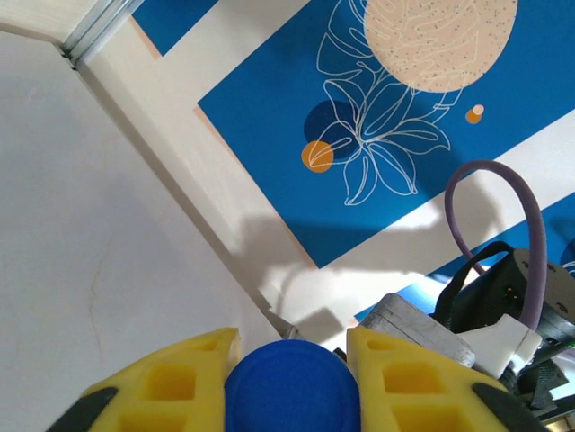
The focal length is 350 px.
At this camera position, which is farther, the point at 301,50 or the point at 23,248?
the point at 301,50

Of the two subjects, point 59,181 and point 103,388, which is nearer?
point 103,388

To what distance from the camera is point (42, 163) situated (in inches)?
18.45

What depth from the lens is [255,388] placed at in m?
0.075

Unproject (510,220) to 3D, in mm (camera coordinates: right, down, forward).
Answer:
(402, 10, 632)

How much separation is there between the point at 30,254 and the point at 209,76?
44.9 cm

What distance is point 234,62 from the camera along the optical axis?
66.4 cm

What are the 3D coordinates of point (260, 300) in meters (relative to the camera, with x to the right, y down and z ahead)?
(-0.059, 0.184, 0.771)

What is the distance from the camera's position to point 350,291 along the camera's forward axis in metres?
0.730

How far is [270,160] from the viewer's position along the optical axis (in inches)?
27.39

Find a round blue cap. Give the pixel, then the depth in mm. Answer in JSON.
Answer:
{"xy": [293, 392], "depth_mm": 75}

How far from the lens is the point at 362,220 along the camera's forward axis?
27.11 inches

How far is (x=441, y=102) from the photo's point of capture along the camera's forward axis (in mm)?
611

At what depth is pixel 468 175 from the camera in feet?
2.060

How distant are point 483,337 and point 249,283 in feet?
2.010

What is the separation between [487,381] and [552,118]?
68.3 centimetres

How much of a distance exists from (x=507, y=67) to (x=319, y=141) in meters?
0.333

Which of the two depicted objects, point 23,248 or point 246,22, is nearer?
point 23,248
